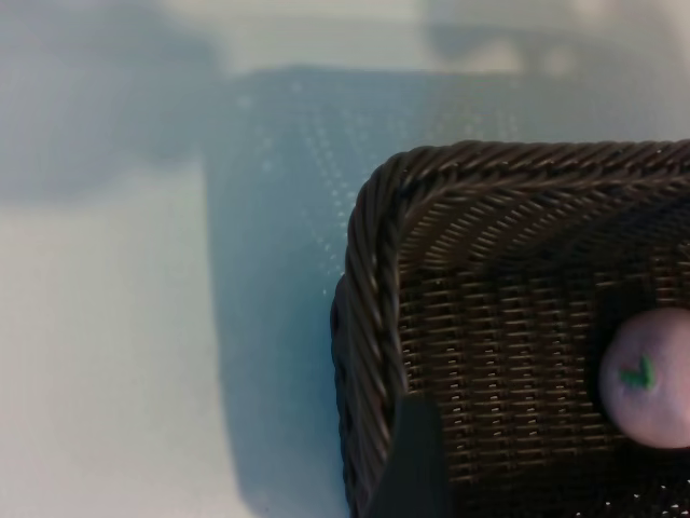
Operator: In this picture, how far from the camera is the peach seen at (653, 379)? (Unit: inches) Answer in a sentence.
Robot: The range from the camera to the peach seen at (653, 379) is 9.4 inches.
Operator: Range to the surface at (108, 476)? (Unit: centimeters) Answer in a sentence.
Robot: The surface at (108, 476) appears at a camera distance of 19.8 centimeters.
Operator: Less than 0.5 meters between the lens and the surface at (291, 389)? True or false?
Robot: True
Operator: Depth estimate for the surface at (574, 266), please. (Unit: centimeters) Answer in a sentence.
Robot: The surface at (574, 266) appears at a camera distance of 26.1 centimeters.
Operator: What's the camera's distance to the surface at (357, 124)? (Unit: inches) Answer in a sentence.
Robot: Along the camera's viewing axis, the surface at (357, 124) is 9.6 inches out.
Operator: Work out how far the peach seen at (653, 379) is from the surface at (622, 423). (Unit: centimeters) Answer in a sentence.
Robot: The actual distance between the peach seen at (653, 379) and the surface at (622, 423) is close to 2.8 centimeters.
